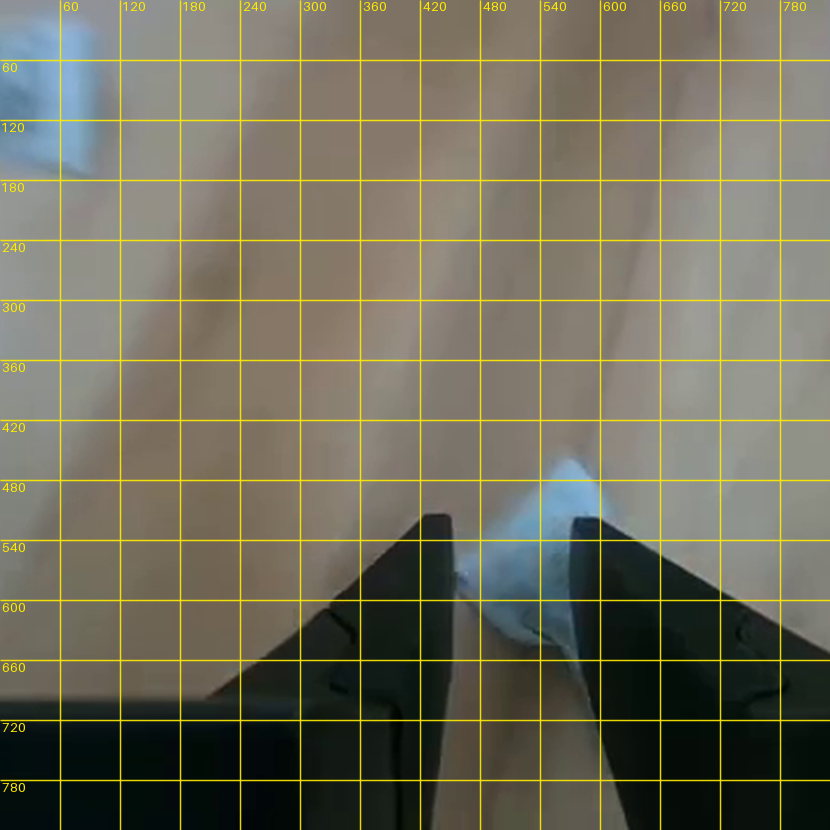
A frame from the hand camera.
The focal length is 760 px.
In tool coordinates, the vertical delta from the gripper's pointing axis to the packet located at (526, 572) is 1 cm down.
